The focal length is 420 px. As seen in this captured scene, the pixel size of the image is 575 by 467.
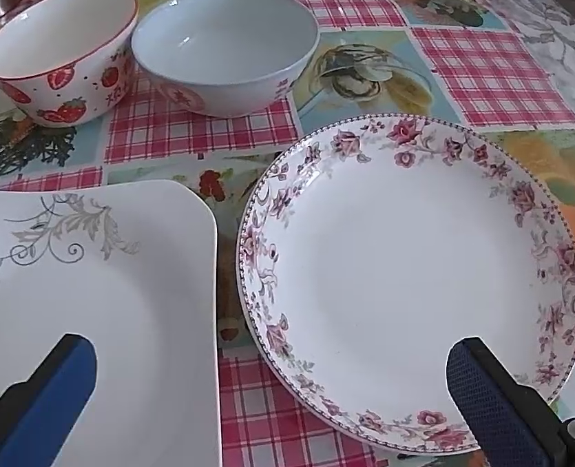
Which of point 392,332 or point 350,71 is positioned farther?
point 350,71

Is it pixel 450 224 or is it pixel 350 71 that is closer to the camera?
pixel 450 224

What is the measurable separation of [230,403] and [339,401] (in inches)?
1.91

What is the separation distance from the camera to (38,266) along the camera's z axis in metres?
0.197

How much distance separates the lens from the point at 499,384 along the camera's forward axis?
0.081 metres

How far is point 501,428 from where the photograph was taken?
75mm

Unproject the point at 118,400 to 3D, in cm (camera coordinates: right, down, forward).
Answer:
(-7.5, 7.5, 16.8)

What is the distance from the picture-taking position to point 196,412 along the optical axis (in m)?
0.154

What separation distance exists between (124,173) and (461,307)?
0.204 m

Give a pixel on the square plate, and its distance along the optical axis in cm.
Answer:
[65,291], 19.2 cm

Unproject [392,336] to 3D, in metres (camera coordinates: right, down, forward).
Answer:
(0.051, 0.050, 0.195)

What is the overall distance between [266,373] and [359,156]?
12.8 centimetres

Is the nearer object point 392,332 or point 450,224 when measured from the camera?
point 392,332

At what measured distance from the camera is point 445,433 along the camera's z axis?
154mm

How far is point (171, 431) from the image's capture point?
0.522 ft

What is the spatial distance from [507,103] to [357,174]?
16.1 cm

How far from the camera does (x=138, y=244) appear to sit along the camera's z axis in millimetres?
198

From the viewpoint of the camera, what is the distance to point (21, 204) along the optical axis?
7.72 inches
